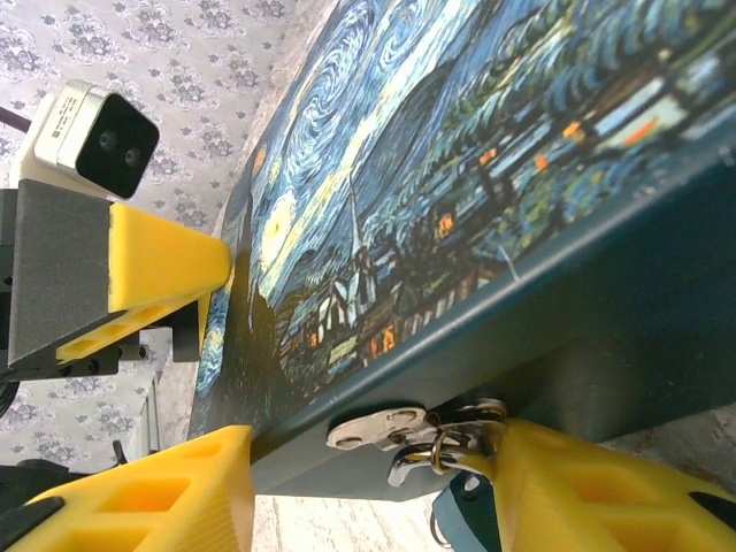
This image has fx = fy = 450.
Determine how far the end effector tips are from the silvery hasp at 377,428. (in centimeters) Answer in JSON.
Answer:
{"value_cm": 2.4}
